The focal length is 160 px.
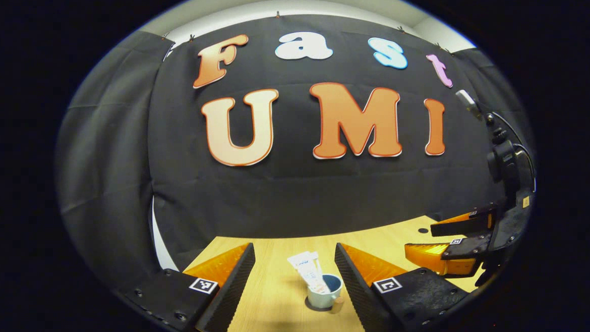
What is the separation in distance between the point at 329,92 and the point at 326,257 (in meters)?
0.722

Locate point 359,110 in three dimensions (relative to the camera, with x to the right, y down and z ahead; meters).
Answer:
(0.247, -0.246, 0.553)

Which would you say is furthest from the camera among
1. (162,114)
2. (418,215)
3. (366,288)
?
(418,215)

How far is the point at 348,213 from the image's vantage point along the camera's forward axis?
653 millimetres

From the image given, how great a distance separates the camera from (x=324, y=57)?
1.719 feet

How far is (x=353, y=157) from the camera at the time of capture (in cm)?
60.7

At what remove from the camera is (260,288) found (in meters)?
0.358

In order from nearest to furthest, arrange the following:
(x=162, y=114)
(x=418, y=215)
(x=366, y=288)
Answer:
(x=366, y=288) < (x=162, y=114) < (x=418, y=215)

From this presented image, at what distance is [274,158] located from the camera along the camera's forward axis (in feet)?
2.034

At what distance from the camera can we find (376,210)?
2.123 feet

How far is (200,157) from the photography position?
0.645 meters

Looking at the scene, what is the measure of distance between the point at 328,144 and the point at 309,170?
135 mm

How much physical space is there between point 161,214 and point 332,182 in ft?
2.635

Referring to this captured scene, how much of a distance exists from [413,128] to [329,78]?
44.2 cm

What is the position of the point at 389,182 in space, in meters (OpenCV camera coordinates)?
(0.416, 0.079, 0.625)

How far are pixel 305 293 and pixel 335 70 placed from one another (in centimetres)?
90.1

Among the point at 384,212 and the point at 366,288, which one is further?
the point at 384,212

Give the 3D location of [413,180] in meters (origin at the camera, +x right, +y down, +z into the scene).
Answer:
(0.574, 0.068, 0.625)

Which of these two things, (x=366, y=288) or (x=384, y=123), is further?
(x=384, y=123)

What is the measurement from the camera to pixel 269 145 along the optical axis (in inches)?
23.72

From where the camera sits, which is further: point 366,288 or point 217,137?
point 217,137

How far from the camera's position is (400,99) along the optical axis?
0.539 metres

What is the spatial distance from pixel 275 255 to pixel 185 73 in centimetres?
107.3
